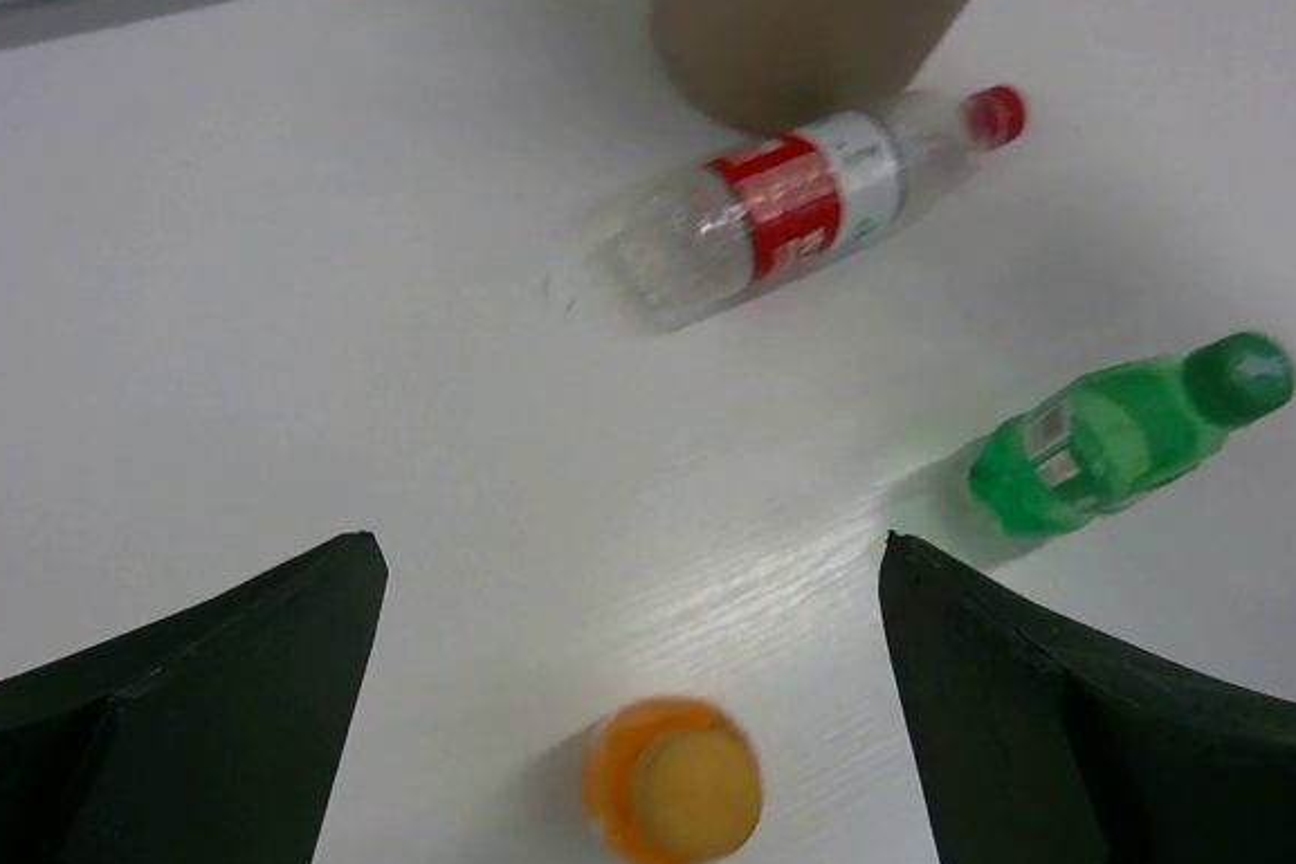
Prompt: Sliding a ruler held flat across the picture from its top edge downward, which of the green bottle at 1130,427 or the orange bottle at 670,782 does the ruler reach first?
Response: the green bottle

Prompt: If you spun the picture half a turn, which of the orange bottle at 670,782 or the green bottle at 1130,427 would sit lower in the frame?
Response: the green bottle

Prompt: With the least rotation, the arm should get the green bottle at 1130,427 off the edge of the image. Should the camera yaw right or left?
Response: left

